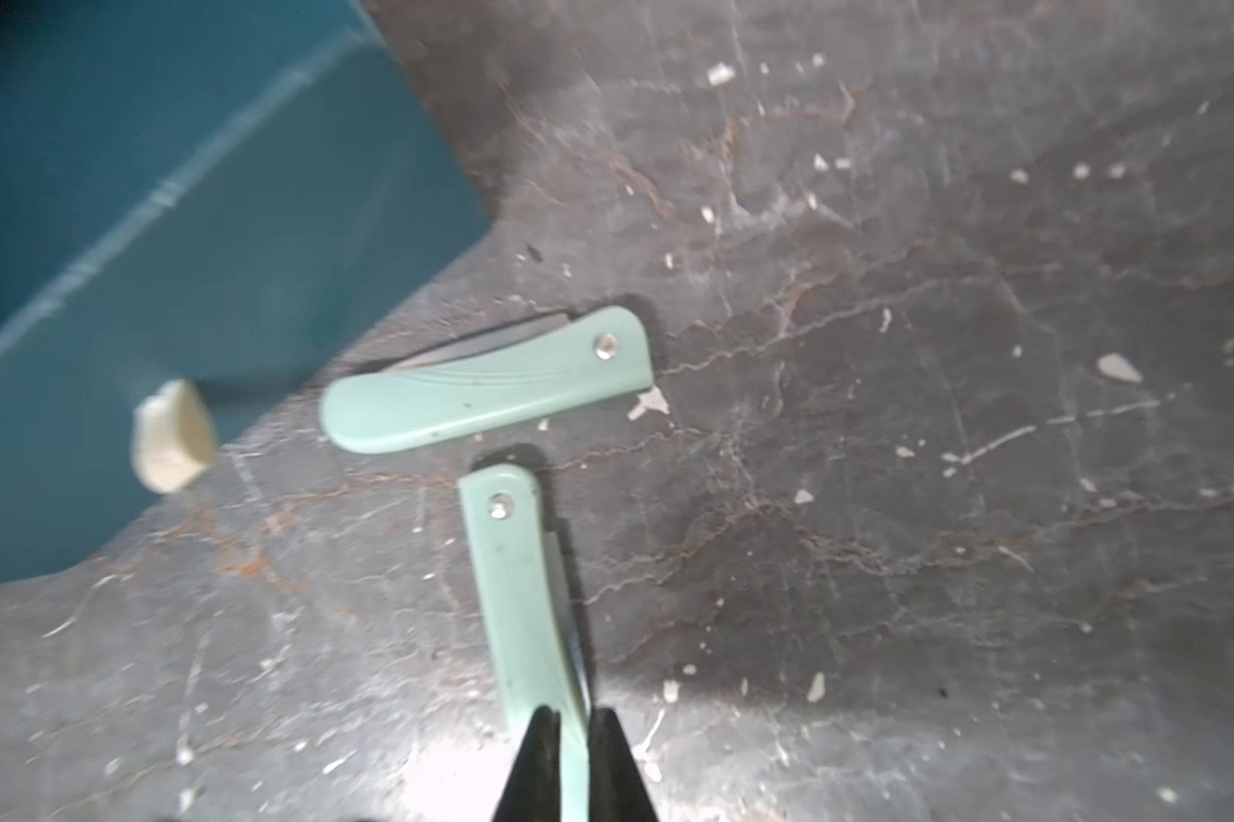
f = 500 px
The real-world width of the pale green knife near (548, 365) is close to 1in.
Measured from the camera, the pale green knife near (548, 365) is 5in away.
